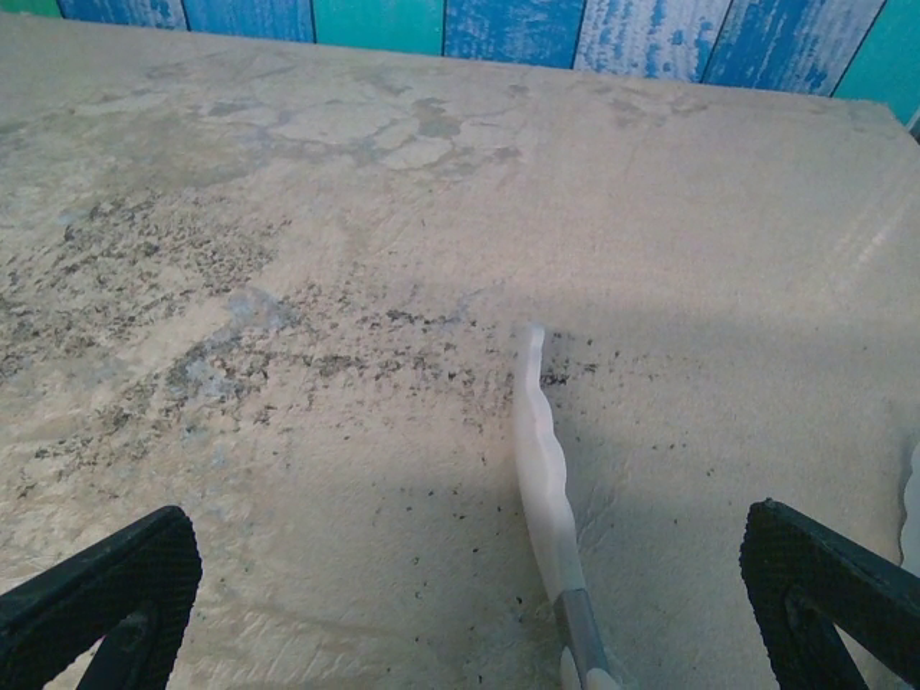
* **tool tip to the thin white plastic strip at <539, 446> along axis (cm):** 8.8
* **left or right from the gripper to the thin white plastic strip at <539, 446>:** right
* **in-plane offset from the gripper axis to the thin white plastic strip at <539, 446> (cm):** right 2.5, down 5.0
